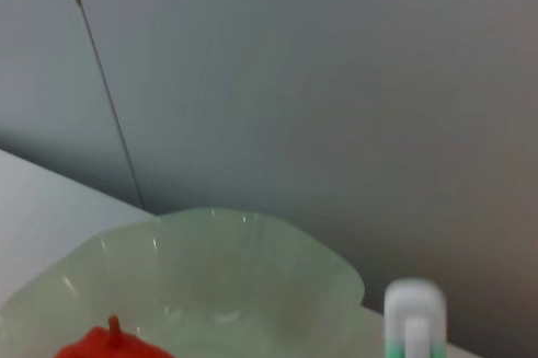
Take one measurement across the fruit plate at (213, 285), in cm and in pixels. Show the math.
Actual size ≈ 20.0 cm
Edge pixels: (26, 285), (363, 285)
Size in pixels = 363 - 26 = 337 px
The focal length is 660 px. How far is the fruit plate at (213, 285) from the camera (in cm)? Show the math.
Depth = focal length × actual size / size in pixels = 660 × 20.0 / 337 = 39.2 cm
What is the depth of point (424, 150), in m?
0.376
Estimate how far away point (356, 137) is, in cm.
40.3
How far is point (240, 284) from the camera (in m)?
0.414
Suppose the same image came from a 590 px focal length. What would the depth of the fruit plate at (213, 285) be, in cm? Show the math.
Depth = focal length × actual size / size in pixels = 590 × 20.0 / 337 = 35.0 cm
